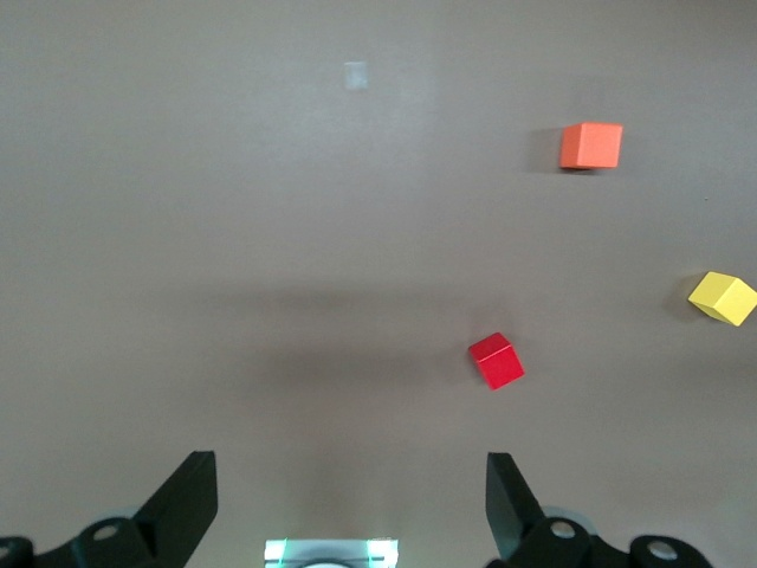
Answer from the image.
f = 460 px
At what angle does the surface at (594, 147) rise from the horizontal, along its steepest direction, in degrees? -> 2 degrees
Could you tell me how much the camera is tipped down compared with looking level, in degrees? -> 76 degrees
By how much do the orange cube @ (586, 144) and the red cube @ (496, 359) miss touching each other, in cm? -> 22.3 centimetres
